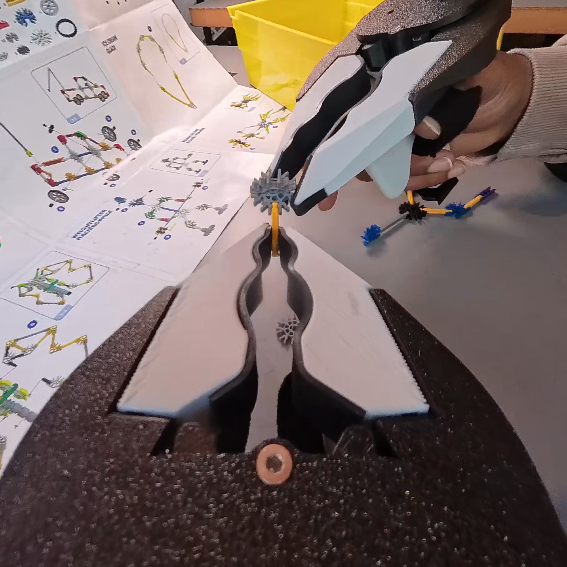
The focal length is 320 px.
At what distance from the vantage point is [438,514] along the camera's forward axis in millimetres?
49

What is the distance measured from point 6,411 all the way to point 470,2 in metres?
0.331

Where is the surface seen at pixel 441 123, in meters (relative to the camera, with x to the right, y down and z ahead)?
(0.075, -0.077, 0.147)

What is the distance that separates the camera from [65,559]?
0.044 meters

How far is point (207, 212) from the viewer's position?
302 millimetres

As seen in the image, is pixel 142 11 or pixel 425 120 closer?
pixel 425 120

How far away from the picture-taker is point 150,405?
66 mm

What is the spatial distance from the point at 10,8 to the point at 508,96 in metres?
0.409

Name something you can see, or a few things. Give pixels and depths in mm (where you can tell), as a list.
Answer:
- yellow rod [275,228]
- grey snowflake-shaped connector [270,191]: 144 mm

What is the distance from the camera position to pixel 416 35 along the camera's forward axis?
0.504ft

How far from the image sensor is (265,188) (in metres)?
0.144

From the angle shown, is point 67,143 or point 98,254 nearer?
point 98,254

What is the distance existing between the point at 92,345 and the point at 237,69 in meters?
0.548

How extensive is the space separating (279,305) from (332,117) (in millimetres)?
125

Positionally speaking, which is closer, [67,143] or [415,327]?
[415,327]

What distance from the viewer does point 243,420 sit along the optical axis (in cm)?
18.2

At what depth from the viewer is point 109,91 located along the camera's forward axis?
13.49 inches

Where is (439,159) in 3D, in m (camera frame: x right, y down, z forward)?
(0.099, -0.080, 0.198)
